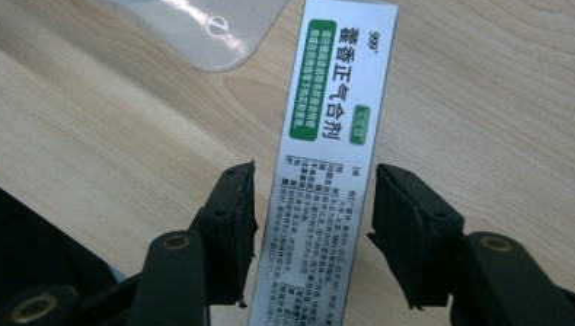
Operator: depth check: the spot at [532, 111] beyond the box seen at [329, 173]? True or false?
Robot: True.
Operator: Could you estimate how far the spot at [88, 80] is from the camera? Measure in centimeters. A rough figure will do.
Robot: 20
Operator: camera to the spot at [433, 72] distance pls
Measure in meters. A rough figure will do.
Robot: 0.18
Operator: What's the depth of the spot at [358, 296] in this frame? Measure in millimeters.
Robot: 181
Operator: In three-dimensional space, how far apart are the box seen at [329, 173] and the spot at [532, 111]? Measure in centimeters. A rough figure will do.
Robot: 15
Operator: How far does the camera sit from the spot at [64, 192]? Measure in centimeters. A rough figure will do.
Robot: 20
